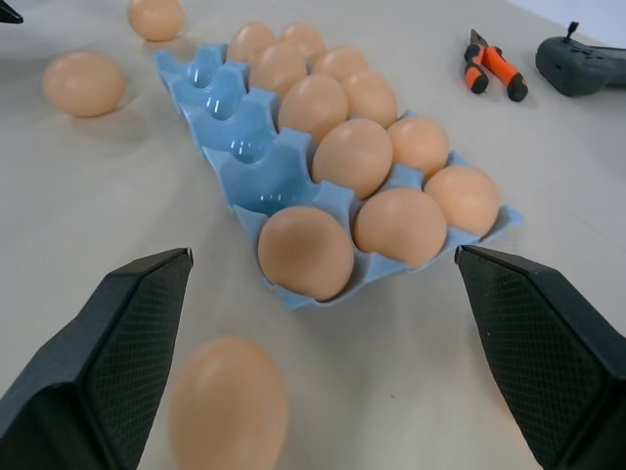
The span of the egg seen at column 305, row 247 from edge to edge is 44 mm.
